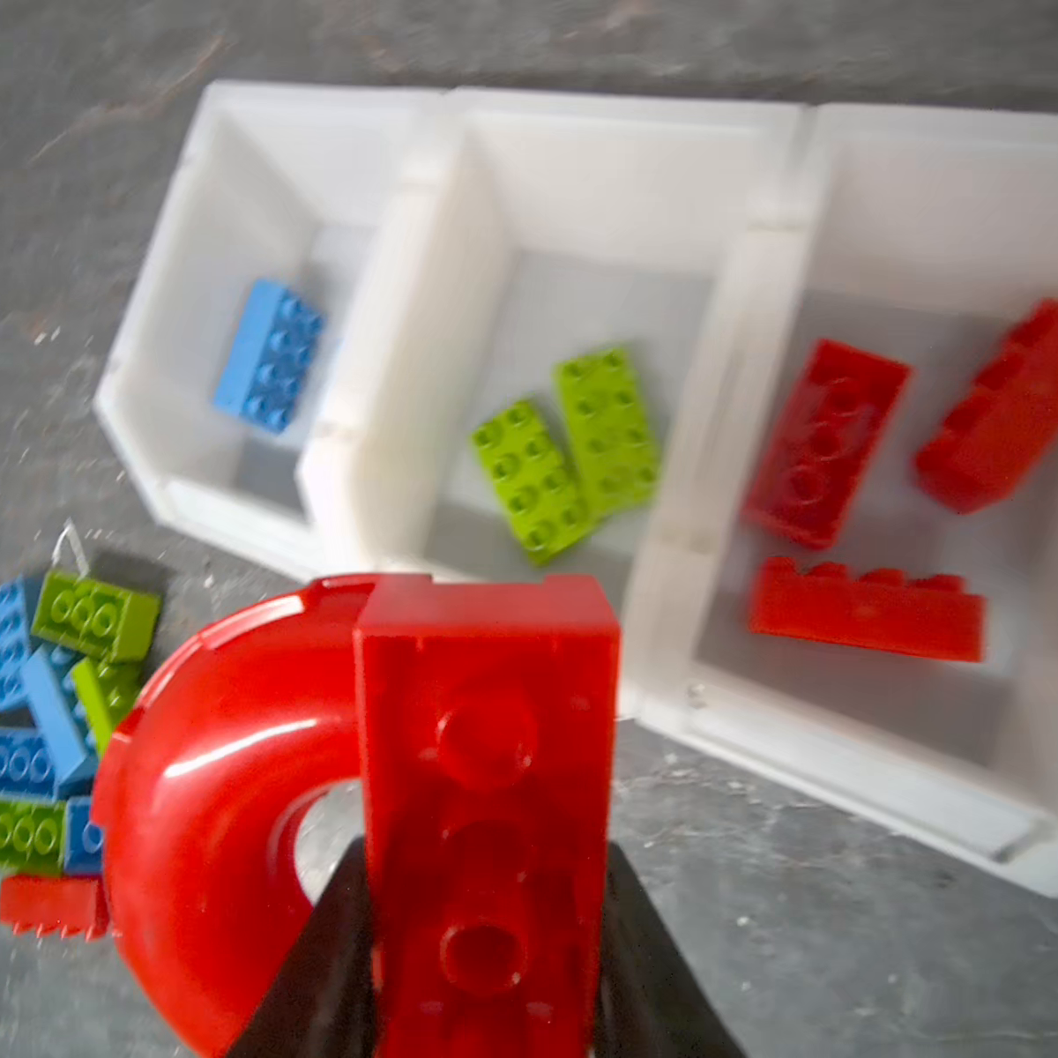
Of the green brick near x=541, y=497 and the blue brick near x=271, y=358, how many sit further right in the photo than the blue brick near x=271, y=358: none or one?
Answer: one
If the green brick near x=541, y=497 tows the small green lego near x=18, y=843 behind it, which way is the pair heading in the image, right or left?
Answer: right
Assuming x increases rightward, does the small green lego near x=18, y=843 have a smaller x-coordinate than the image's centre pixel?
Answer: yes
